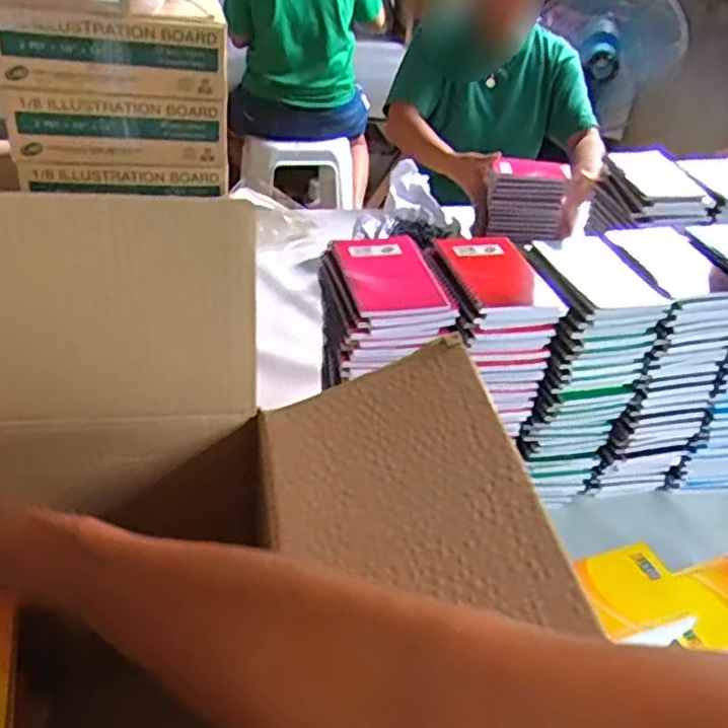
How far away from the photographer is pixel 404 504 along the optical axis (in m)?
0.382

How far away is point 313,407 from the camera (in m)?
0.462

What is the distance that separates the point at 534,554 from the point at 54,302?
1.029 feet

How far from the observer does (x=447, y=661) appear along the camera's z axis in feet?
0.698

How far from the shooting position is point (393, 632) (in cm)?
22.7

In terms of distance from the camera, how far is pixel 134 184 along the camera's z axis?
4.984 ft

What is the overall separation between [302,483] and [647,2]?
7.913ft

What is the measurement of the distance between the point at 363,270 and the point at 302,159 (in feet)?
6.451

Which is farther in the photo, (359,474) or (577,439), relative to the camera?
(577,439)

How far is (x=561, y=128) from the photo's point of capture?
1708mm

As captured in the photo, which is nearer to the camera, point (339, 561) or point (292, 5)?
point (339, 561)

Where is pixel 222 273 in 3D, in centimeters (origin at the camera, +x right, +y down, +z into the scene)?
(-8.8, -5.6, 43.7)

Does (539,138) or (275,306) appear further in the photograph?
(539,138)

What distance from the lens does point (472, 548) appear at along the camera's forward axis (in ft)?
1.150

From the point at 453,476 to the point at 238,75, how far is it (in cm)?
243.2

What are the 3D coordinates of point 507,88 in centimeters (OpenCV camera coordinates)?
(34.8, -66.9, 171.3)

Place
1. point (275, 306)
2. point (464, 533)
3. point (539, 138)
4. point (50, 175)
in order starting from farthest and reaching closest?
1. point (539, 138)
2. point (50, 175)
3. point (275, 306)
4. point (464, 533)

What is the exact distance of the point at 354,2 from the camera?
241.7 centimetres

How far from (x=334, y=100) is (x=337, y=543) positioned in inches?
93.26

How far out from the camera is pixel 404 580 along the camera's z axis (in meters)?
0.347

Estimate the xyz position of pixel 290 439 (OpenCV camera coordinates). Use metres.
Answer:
(-0.046, 0.048, 0.444)

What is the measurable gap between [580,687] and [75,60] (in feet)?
4.913

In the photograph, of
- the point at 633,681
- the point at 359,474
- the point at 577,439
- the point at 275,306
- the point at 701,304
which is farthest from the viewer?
the point at 275,306
